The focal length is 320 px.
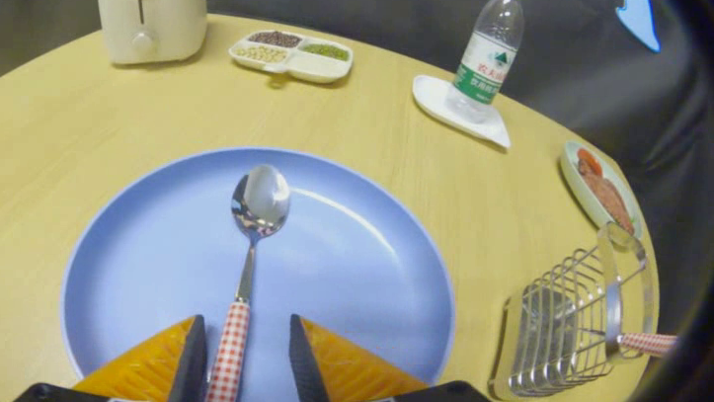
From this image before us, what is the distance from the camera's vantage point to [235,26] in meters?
0.47

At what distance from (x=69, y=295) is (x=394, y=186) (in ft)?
0.80

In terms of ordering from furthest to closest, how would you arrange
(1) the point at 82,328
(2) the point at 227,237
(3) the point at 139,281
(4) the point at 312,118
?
(4) the point at 312,118, (2) the point at 227,237, (3) the point at 139,281, (1) the point at 82,328

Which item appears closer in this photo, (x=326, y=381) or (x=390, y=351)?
(x=326, y=381)

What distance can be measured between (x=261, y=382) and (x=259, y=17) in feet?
2.39

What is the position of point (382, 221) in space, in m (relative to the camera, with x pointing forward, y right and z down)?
(0.216, 0.018, 0.016)

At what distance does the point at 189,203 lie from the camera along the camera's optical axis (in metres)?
0.19

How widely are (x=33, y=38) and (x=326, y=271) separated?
38.05 inches

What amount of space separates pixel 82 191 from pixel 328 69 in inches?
12.49

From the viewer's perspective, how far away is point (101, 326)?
0.365 feet

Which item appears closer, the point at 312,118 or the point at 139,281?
the point at 139,281

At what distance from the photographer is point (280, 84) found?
1.124 ft

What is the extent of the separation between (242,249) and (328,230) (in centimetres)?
5.7

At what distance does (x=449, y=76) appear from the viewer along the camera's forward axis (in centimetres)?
52.6

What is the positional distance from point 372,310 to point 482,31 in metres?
0.37

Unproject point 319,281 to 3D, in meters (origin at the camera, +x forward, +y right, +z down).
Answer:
(0.183, -0.020, 0.054)

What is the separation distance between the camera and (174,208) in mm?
180

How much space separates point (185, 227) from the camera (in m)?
0.18

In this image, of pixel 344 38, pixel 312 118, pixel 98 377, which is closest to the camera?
pixel 98 377

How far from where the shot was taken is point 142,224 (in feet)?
0.53

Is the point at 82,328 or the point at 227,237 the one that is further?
the point at 227,237

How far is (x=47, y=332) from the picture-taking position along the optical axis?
10.6 cm

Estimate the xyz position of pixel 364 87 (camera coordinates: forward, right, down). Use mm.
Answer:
(388, 17, -162)
